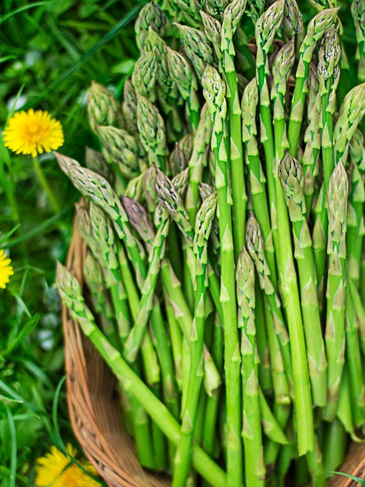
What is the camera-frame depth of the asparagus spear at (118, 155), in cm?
86.6
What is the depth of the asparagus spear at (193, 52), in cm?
84.2
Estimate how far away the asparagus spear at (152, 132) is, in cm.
85.5
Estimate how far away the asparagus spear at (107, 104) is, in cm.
86.8
